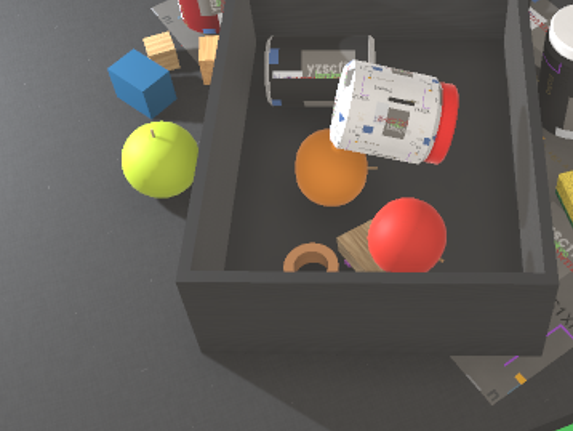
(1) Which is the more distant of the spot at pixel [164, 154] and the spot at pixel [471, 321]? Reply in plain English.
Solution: Ranking the spot at pixel [164, 154] and the spot at pixel [471, 321] by depth, the farther comes out as the spot at pixel [164, 154].
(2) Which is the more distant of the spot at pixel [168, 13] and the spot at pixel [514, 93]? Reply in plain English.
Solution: Ranking the spot at pixel [168, 13] and the spot at pixel [514, 93] by depth, the farther comes out as the spot at pixel [168, 13].
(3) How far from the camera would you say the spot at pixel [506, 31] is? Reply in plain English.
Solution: Relative to the camera, the spot at pixel [506, 31] sits at a depth of 39.8 in.
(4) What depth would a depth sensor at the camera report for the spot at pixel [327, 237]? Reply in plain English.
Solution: The range from the camera to the spot at pixel [327, 237] is 35.8 in.
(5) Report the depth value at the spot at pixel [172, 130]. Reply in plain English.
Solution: Looking through the camera, the spot at pixel [172, 130] is about 36.4 in away.
